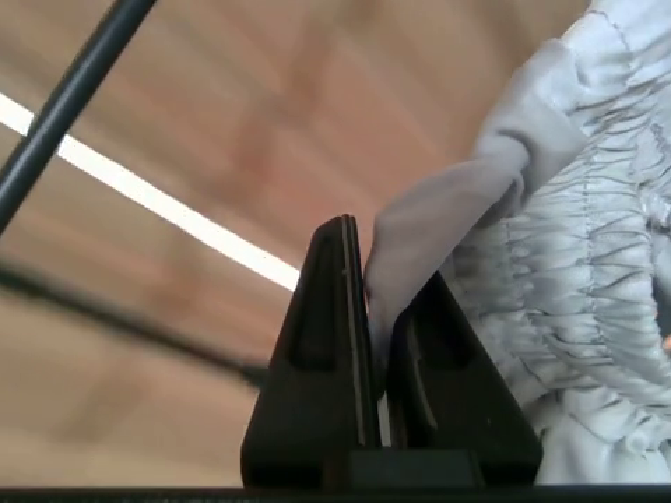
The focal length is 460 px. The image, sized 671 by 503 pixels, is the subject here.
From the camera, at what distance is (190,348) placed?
792 millimetres

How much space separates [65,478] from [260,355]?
0.373m

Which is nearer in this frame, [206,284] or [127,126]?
[127,126]

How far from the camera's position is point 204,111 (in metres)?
0.657

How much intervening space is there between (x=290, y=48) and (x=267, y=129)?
0.128 m

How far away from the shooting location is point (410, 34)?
83.8 centimetres

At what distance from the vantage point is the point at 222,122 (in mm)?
678

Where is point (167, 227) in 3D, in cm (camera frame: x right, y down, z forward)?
(-25.4, -3.7, 68.0)

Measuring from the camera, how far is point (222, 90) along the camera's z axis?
2.174 feet

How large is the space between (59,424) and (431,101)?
2.837 feet

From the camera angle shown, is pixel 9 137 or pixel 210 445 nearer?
pixel 9 137

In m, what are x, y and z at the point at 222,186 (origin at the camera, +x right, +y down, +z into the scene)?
(-0.176, -0.102, 0.709)

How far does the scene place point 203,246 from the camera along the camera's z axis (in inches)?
28.52

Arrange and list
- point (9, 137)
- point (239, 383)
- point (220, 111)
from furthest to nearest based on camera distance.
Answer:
point (239, 383), point (220, 111), point (9, 137)

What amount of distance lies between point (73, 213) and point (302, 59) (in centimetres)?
41.1

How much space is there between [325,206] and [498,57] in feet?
1.752

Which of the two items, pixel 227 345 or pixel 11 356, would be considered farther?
pixel 227 345

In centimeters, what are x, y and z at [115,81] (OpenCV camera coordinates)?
(-28.4, -21.9, 57.9)

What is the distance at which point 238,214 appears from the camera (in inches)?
29.03

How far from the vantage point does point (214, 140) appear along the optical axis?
68.0 centimetres

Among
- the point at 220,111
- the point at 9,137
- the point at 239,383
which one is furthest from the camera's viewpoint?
the point at 239,383

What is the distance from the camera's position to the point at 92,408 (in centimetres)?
71.4

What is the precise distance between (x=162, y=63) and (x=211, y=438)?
2.204 feet
